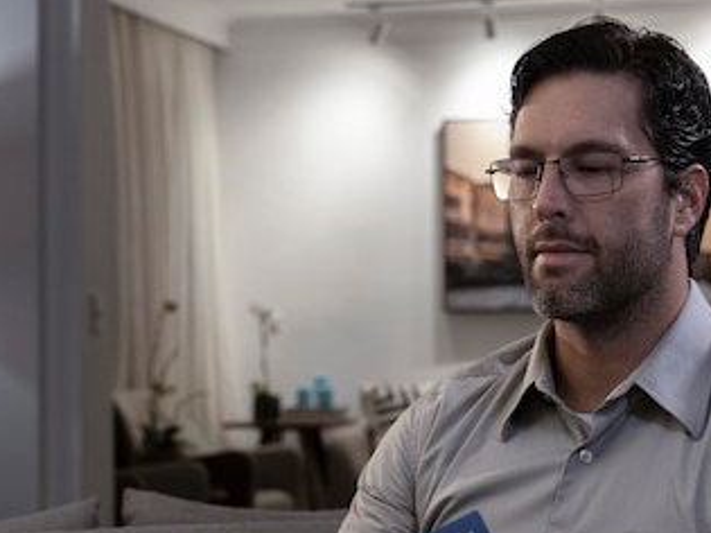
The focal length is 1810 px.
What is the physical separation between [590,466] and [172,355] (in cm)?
596

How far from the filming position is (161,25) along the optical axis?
754 centimetres

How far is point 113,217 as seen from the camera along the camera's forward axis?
17.3 feet

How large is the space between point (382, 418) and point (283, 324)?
795mm

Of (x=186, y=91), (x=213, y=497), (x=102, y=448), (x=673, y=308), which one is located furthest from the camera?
(x=186, y=91)

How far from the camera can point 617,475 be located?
5.34 ft

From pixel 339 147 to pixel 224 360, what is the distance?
1074 millimetres

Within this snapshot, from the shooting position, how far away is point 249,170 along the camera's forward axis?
820cm

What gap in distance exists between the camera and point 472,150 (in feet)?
25.9

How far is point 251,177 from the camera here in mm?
8194

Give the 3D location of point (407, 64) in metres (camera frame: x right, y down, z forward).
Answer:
(0.23, -0.89, 7.99)

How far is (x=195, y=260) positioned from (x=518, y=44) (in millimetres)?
1671

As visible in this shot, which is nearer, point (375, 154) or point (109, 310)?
point (109, 310)

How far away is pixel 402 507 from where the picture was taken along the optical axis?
5.76 feet

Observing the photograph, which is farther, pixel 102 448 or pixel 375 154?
pixel 375 154

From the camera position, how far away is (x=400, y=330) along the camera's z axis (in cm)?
803

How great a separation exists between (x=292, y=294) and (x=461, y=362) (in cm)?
83

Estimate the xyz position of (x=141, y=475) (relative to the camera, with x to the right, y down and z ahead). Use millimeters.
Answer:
(-688, 670, 5811)

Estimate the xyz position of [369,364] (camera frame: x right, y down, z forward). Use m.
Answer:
(0.06, 0.44, 8.03)

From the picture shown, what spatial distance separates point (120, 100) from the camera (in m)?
7.18

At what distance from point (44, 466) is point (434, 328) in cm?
322

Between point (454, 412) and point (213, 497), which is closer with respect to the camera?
point (454, 412)

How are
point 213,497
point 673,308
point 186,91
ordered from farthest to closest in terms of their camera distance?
1. point 186,91
2. point 213,497
3. point 673,308
